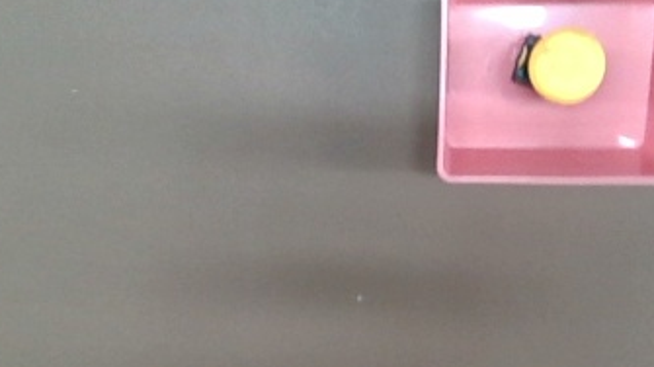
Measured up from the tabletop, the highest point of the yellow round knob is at 8.9 centimeters.
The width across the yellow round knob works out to 3.9 centimeters.
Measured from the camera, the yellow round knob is 39.2 centimeters away.
